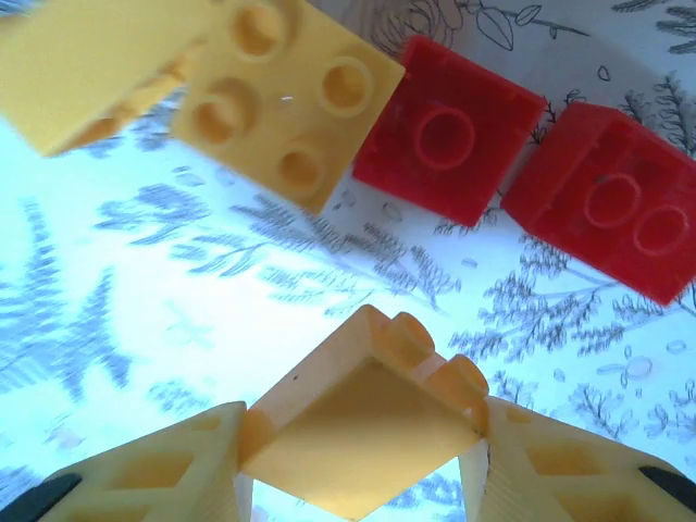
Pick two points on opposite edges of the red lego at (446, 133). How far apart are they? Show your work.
Physical span ≈ 3.1 cm
Endpoints: (413, 201), (480, 67)
Span in pixels = √((480 - 413)² + (201 - 67)²) = 150 px
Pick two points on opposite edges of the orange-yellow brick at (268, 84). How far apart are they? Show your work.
Physical span ≈ 3.0 cm
Endpoints: (206, 49), (363, 139)
Span in pixels = √((363 - 206)² + (139 - 49)²) = 181 px
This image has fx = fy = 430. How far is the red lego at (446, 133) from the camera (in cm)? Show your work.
Distance from the camera = focal length · physical span / span in pixels = 430 · 3.1 / 150 = 8.9 cm
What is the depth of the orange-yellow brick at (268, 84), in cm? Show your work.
Distance from the camera = focal length · physical span / span in pixels = 430 · 3.0 / 181 = 7.1 cm
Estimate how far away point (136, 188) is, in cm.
11.9
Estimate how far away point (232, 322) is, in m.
0.139
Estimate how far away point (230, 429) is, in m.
0.078
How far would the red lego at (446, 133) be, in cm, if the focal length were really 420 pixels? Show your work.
Distance from the camera = focal length · physical span / span in pixels = 420 · 3.1 / 150 = 8.7 cm
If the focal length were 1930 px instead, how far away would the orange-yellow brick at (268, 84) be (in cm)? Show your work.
Distance from the camera = focal length · physical span / span in pixels = 1930 · 3.0 / 181 = 32.0 cm
